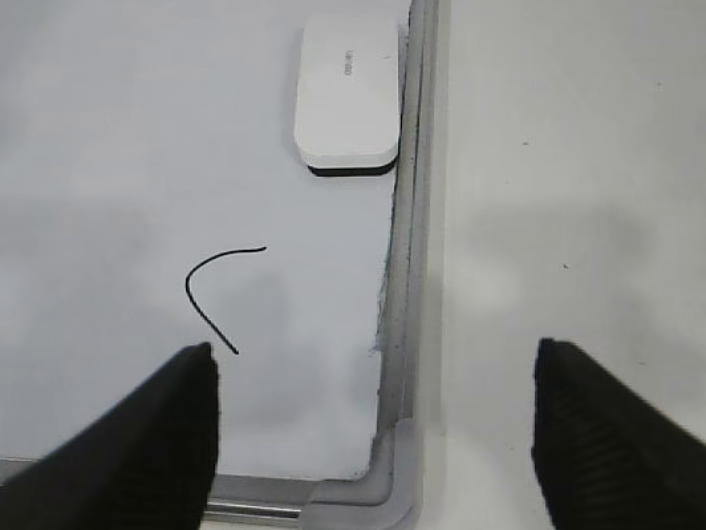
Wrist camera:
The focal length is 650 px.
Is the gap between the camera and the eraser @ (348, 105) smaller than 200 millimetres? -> no
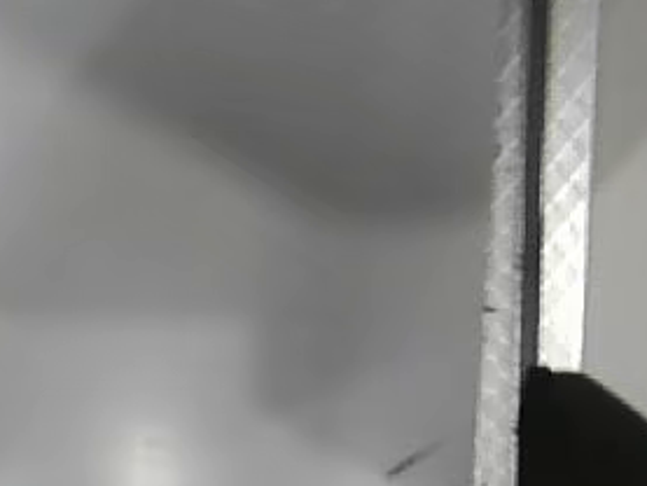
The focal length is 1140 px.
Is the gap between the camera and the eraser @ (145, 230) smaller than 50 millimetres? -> no
